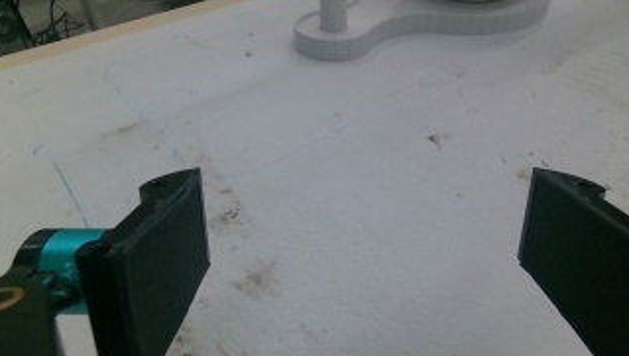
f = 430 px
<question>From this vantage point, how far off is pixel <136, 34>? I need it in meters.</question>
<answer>0.352</answer>
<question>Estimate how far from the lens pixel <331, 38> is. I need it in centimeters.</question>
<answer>30.3</answer>
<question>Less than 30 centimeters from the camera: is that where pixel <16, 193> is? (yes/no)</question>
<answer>Yes</answer>
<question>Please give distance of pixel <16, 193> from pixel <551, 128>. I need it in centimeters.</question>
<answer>28.9</answer>
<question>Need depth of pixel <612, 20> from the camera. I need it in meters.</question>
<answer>0.351</answer>
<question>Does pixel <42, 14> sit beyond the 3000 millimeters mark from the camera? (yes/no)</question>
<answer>No</answer>
